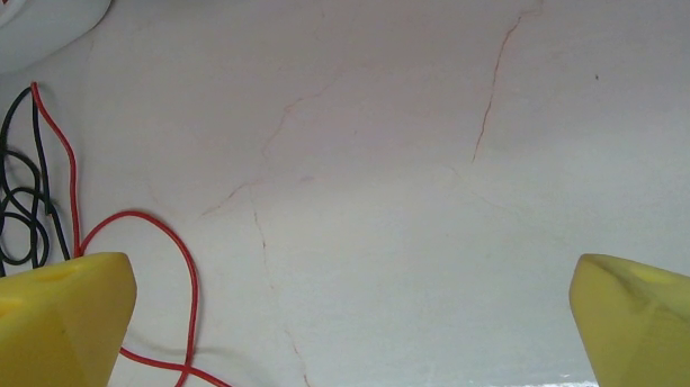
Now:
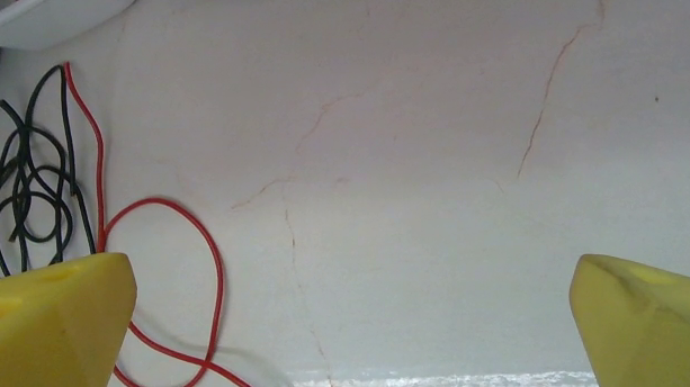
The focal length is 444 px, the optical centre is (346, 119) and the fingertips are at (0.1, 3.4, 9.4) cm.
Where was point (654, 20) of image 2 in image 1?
[589, 2]
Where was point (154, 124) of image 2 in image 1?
[124, 138]
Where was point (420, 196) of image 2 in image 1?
[382, 188]
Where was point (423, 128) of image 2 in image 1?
[381, 122]
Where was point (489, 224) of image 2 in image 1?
[449, 210]
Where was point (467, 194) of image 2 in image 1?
[426, 182]
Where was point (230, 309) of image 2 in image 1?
[206, 314]
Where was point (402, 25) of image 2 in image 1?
[356, 24]
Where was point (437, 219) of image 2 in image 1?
[399, 210]
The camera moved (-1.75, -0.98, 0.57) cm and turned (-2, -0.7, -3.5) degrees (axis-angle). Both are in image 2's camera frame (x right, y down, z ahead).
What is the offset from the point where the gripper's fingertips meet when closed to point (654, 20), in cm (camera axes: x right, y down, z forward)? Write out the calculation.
In image 1: (589, 2)
Lens distortion: small
Without the rotation = (589, 2) rotated by (2, 0.7, 3.5) degrees = (606, 0)
Parallax in x = 606 - 654 = -48 px
Pixels from centre = 606 - 346 = 260 px
Depth = (focal length * move right - pixels from centre * move ahead) / parallax = (444 * (-1.75) - 260 * 0.57) / (-48) = (-777 - 148.2) / (-48) = -925.2 / (-48) = 19.3 cm
Right of the camera ≈ 13.6 cm
Down from the camera ≈ -4.3 cm
From the fingertips = (right, down, depth) - fingertips = (13.6, -4.3, 19.3) - (0.1, 3.4, 9.4) = (13.5, -7.7, 9.9) cm
Is that point where the fingertips would close? no
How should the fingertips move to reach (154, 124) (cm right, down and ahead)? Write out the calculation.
In image 1: (124, 138)
Lens distortion: small
Without the rotation = (124, 138) rotated by (2, 0.7, 3.5) degrees = (131, 109)
Parallax in x = 131 - 154 = -23 px
Pixels from centre = 131 - 346 = -215 px
Depth = (focal length * move right - pixels from centre * move ahead) / parallax = (444 * (-1.75) - (-215) * 0.57) / (-23) = (-777 - (-122.55)) / (-23) = -654.45 / (-23) = 28.5 cm
Right of the camera = (x - centre x) * depth / focal length = (154 - 346) * 28.5 / 444 = -12.3 cm
Down from the camera = (y - centre y) * depth / focal length = (124 - 119) * 28.5 / 444 = 0.3 cm
From the fingertips = (right, down, depth) - fingertips = (-12.3, 0.3, 28.5) - (0.1, 3.4, 9.4) = (-12.4, -3.1, 19.1) cm
Is that point where the fingertips would close? no
